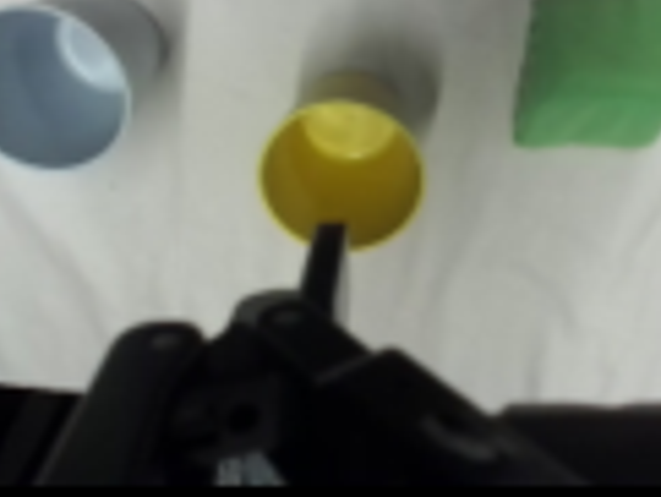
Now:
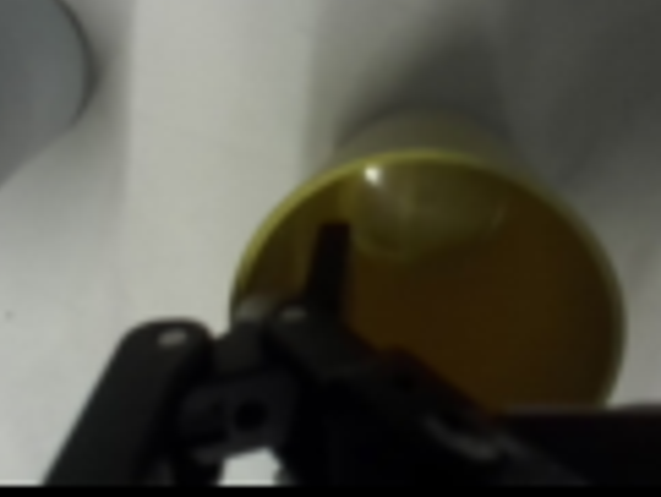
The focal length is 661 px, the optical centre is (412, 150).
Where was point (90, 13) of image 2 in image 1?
[163, 17]
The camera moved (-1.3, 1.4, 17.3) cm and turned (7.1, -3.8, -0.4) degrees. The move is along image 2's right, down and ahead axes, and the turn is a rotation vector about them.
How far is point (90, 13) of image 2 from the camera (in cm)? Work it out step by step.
In image 1: (163, 17)
Lens distortion: small
Without the rotation = (163, 17) rotated by (-7.1, 3.8, 0.4) degrees = (216, 101)
Parallax in x = 216 - 90 = 126 px
Pixels from centre = 216 - 412 = -196 px
Depth = (focal length * move right - pixels from centre * move ahead) / parallax = (661 * (-1.3) - (-196) * 17.3) / 126 = (-859.3 - (-3390.8)) / 126 = 2531.5 / 126 = 20.1 cm
